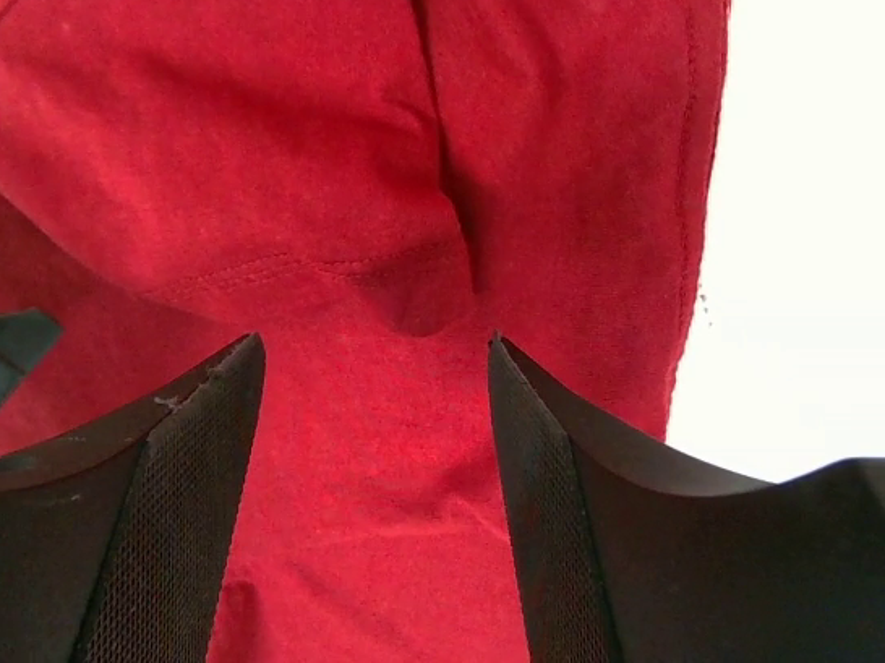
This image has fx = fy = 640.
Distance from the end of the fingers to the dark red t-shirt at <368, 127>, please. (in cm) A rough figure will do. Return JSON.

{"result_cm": 6}

